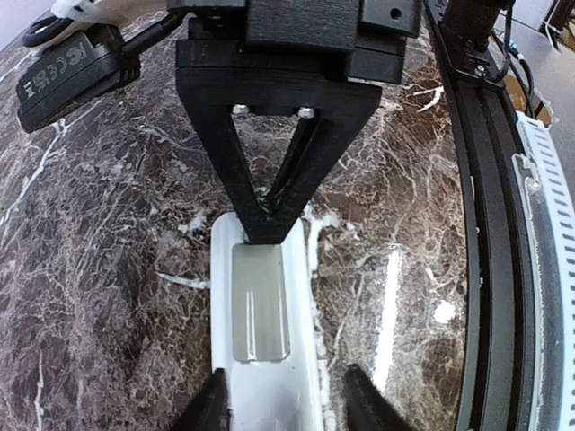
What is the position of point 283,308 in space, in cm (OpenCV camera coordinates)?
(0.2, 4.2, 13.7)

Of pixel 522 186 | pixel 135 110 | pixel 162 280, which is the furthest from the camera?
pixel 135 110

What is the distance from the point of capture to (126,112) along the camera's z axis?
0.752ft

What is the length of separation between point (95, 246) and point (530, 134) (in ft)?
1.228

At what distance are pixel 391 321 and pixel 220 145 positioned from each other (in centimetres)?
12.4

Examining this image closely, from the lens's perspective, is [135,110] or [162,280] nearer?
[162,280]

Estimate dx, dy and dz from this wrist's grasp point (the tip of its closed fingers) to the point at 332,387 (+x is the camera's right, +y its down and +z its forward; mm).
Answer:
(24, 31, 44)

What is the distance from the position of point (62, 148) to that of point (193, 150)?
12.5cm

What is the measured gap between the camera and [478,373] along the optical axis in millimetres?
135

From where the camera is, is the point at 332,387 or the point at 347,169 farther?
the point at 347,169

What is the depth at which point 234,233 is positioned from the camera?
0.509ft

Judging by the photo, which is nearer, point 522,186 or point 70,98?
point 70,98

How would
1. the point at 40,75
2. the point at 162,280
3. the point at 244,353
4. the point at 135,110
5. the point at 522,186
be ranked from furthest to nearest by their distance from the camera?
the point at 135,110
the point at 522,186
the point at 162,280
the point at 244,353
the point at 40,75

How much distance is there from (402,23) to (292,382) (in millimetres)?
137

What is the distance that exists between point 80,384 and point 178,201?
0.129 metres

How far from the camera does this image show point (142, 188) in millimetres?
192

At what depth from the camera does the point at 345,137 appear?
0.336ft

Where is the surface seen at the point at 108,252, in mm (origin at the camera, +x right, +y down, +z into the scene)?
(-106, 22, 170)

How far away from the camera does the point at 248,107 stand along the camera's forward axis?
92 mm

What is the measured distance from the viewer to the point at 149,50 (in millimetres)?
277

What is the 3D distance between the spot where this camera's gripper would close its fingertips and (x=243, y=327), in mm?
44

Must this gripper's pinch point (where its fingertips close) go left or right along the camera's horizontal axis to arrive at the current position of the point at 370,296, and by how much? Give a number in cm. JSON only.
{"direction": "right", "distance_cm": 4.7}

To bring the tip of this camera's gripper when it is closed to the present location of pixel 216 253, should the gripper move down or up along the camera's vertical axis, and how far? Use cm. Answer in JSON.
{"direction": "up", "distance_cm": 3.5}

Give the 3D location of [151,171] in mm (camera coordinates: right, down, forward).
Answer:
(-89, -32, 199)

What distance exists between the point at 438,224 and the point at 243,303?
0.131 m

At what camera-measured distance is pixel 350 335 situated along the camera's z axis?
0.149 m

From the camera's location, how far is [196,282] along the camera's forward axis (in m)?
0.163
